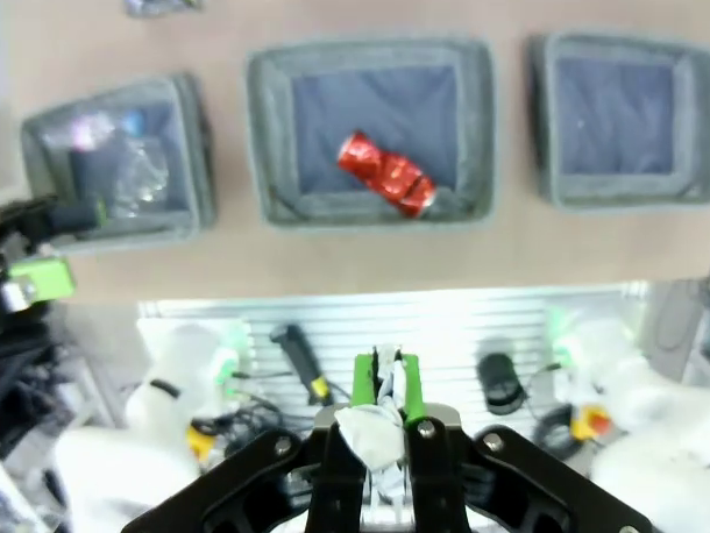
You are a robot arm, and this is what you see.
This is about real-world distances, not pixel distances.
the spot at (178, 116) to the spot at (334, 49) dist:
20.6 centimetres.
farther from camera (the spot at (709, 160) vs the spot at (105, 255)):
The spot at (105, 255).
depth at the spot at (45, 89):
51.7 centimetres.
